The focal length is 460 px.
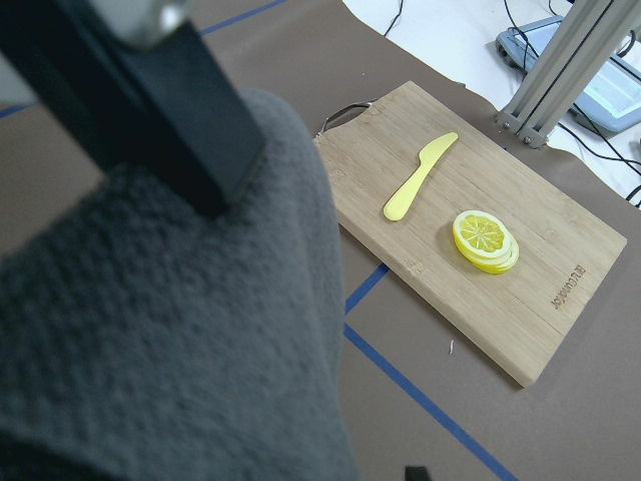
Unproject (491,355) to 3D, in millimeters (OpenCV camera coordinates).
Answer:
(156, 107, 425)

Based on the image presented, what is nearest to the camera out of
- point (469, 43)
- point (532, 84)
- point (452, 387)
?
point (452, 387)

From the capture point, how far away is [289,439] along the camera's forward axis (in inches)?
3.53

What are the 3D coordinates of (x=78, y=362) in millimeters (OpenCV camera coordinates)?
(-35, 18, 66)

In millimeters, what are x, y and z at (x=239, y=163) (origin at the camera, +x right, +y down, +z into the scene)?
(-16, -15, 90)

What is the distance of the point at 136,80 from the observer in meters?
0.071

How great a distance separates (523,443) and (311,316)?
0.370 metres

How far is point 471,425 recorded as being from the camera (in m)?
0.391

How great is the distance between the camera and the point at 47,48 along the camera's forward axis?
0.221 ft

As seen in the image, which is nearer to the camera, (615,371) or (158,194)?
(158,194)

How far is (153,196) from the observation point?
3.15 inches

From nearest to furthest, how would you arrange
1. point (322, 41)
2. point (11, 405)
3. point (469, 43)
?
point (11, 405) → point (322, 41) → point (469, 43)

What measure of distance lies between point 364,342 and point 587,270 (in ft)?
0.857

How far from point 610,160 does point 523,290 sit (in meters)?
0.477

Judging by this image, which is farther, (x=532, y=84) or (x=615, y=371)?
(x=532, y=84)

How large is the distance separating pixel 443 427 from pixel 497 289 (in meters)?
0.146

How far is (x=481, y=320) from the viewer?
433 millimetres

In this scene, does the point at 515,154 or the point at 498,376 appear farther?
the point at 515,154

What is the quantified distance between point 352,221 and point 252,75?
255mm

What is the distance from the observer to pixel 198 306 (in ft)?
0.262

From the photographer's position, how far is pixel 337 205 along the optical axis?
47.8cm

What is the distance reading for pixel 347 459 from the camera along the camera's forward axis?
0.105 metres
